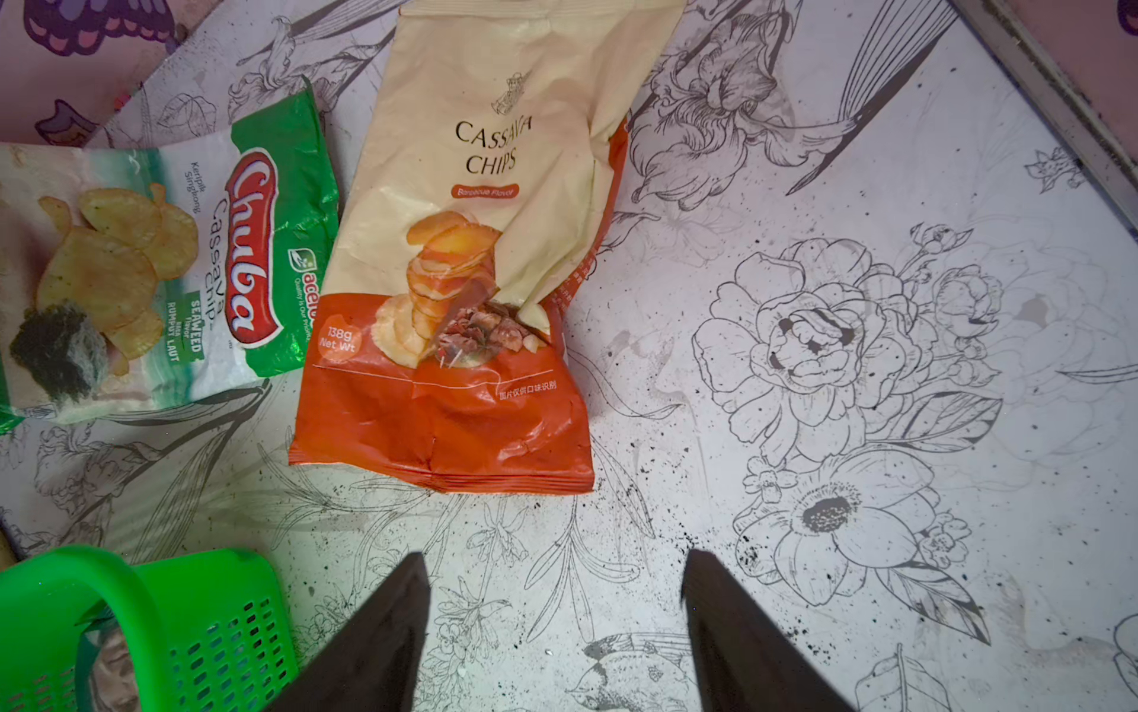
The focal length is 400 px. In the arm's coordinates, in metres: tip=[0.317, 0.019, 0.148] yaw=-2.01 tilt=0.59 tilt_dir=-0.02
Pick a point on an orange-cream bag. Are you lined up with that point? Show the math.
Orange-cream bag: pixel (440, 399)
Spot straight below the gripper: (625, 460)
Gap right in the picture ≈ -0.100 m
Gap up in the picture ≈ 0.032 m
Picture right, in the arm's axes = (cos(yaw), sin(yaw)) = (cos(-2.01), sin(-2.01)) = (-0.425, -0.905)
Picture up, in the arm's axes = (-sin(yaw), cos(yaw)) = (0.905, -0.425)
Move = gap right * picture right + gap up * picture up = -0.100 * (-0.425, -0.905) + 0.032 * (0.905, -0.425) = (0.071, 0.077) m
Goal = tip + move = (0.317, 0.019) + (0.071, 0.077) = (0.388, 0.096) m
Distance to move = sqrt(0.071^2 + 0.077^2) = 0.105 m
Lined up (within 0.02 m)? 0.105 >= 0.02, so no
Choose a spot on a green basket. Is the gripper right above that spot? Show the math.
Green basket: pixel (199, 609)
Spot straight below the gripper: (625, 460)
Gap right in the picture ≈ -0.239 m
Gap up in the picture ≈ -0.084 m
Picture right, in the arm's axes = (cos(yaw), sin(yaw)) = (cos(-2.01), sin(-2.01)) = (-0.425, -0.905)
Picture up, in the arm's axes = (-sin(yaw), cos(yaw)) = (0.905, -0.425)
Move = gap right * picture right + gap up * picture up = -0.239 * (-0.425, -0.905) + (-0.084) * (0.905, -0.425) = (0.026, 0.252) m
Goal = tip + move = (0.317, 0.019) + (0.026, 0.252) = (0.343, 0.271) m
Distance to move = sqrt(0.026^2 + 0.252^2) = 0.253 m
Lined up (within 0.02 m)? 0.253 >= 0.02, so no
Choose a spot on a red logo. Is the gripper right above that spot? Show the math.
Red logo: pixel (255, 327)
Spot straight below the gripper: (625, 460)
Gap right in the picture ≈ -0.248 m
Gap up in the picture ≈ 0.074 m
Picture right, in the arm's axes = (cos(yaw), sin(yaw)) = (cos(-2.01), sin(-2.01)) = (-0.425, -0.905)
Picture up, in the arm's axes = (-sin(yaw), cos(yaw)) = (0.905, -0.425)
Move = gap right * picture right + gap up * picture up = -0.248 * (-0.425, -0.905) + 0.074 * (0.905, -0.425) = (0.172, 0.193) m
Goal = tip + move = (0.317, 0.019) + (0.172, 0.193) = (0.489, 0.212) m
Distance to move = sqrt(0.172^2 + 0.193^2) = 0.259 m
Lined up (within 0.02 m)? 0.259 >= 0.02, so no
